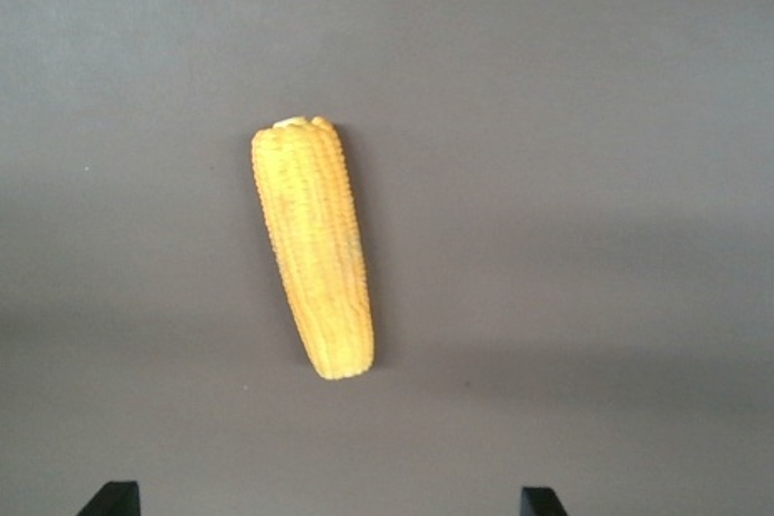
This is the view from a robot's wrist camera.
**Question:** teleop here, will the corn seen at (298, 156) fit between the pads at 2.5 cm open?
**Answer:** nope

